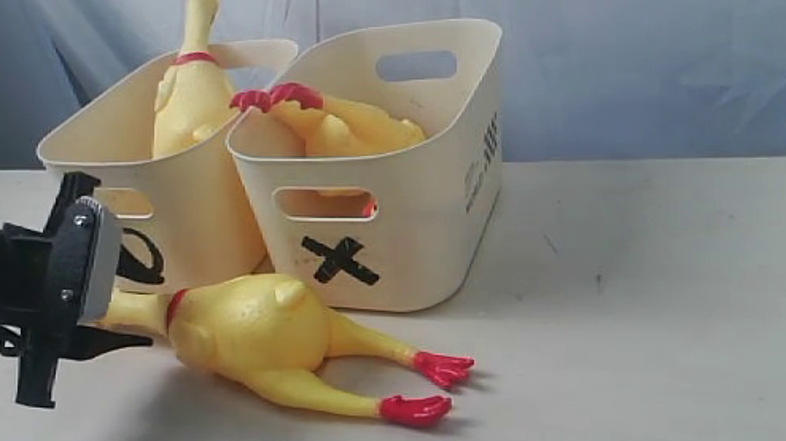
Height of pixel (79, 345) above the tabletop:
85 mm.
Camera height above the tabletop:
374 mm.
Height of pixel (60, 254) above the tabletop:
160 mm.
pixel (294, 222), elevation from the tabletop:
92 mm.
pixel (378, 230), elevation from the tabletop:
85 mm.
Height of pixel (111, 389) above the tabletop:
0 mm.
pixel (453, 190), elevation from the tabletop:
93 mm.
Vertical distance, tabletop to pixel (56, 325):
126 mm.
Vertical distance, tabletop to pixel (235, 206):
85 mm.
